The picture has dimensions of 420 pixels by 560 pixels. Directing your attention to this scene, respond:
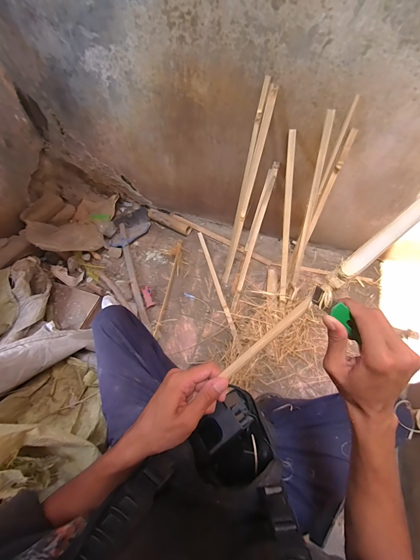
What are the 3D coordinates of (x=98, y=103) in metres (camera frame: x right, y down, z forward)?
(-0.442, -0.698, 1.004)

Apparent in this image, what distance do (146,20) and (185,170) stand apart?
0.489 metres

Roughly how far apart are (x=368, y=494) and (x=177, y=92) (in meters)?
1.118

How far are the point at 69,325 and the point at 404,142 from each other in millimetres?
1341

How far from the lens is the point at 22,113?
1132mm

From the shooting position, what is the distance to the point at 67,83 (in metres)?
0.978

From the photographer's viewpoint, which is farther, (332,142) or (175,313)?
(175,313)

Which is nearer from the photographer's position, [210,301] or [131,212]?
[210,301]

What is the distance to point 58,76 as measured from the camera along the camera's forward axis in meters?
0.963

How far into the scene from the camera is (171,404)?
30.8 cm

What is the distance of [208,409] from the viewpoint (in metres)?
0.329

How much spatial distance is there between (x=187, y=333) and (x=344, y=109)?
0.938 metres

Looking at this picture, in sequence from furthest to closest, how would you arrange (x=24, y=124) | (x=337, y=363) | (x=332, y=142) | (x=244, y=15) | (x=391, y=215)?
(x=24, y=124) > (x=391, y=215) > (x=332, y=142) > (x=244, y=15) > (x=337, y=363)

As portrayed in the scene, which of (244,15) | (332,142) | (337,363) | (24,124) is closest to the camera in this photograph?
(337,363)

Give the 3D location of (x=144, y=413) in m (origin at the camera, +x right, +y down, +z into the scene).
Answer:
(-0.082, 0.168, 0.319)

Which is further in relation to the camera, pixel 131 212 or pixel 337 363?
pixel 131 212

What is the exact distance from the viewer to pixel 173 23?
28.55 inches

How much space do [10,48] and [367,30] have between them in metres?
1.156

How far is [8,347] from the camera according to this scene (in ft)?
2.852

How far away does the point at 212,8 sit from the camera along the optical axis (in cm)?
67.6

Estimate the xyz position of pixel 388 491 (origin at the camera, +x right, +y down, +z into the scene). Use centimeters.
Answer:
(21.9, 26.0, 31.2)

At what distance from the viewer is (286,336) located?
100.7 cm

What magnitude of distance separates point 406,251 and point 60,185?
5.833ft
